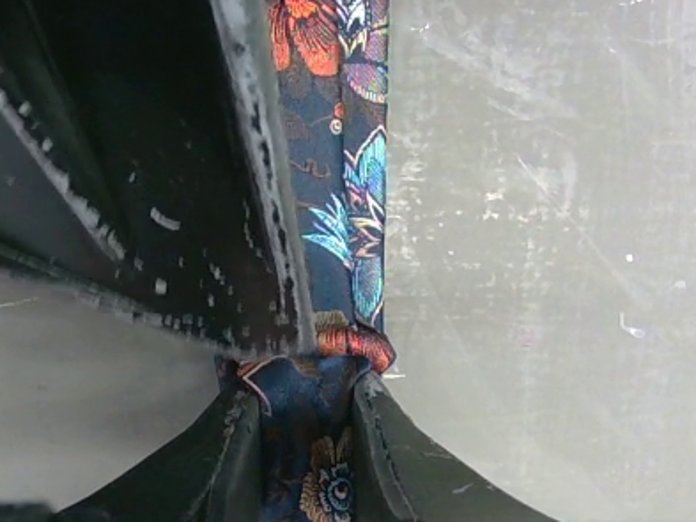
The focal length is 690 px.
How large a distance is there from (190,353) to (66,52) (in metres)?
0.092

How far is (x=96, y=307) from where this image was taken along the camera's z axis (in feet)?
0.483

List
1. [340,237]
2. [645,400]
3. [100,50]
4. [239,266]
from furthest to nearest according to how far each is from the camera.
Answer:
[645,400], [340,237], [239,266], [100,50]

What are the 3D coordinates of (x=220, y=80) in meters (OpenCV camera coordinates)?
(-0.014, -0.019, 0.074)

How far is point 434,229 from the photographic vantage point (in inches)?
5.99

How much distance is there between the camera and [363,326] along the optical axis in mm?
142

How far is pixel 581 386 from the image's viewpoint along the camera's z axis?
6.39 inches

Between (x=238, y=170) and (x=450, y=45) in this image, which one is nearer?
(x=238, y=170)

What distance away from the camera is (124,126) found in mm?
77

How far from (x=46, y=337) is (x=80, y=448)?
27mm

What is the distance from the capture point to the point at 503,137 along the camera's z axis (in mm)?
150

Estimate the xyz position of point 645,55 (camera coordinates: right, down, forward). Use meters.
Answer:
(0.062, -0.043, 0.150)

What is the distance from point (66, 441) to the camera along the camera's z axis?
153 mm

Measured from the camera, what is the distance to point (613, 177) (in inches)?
6.06

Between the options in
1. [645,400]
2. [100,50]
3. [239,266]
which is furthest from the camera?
[645,400]

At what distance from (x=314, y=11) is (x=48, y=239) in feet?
0.236

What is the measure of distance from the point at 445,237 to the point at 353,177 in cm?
2.7

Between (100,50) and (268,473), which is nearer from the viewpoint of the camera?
(100,50)

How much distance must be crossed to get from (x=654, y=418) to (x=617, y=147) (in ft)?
0.211

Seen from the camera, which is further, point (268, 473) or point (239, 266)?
point (268, 473)

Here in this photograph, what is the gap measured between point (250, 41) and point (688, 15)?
11.5cm

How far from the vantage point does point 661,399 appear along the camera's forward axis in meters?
0.165

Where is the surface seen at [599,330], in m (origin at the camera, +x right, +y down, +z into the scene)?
(0.057, 0.016, 0.160)
